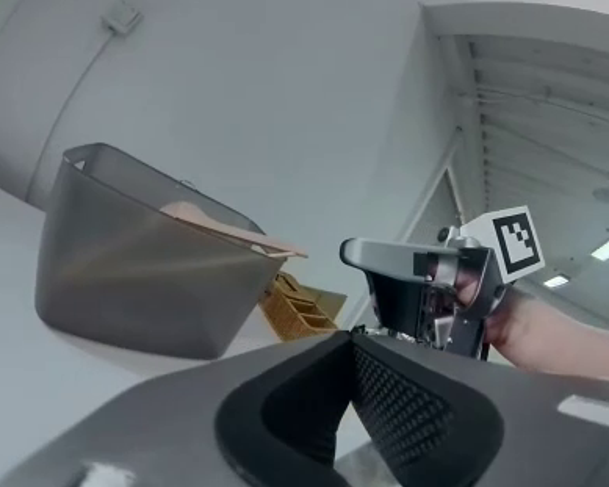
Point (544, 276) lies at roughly 319cm from the camera.
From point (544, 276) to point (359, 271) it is 450cm.
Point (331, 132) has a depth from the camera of 97cm.
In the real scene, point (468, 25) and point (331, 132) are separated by 105cm, point to point.
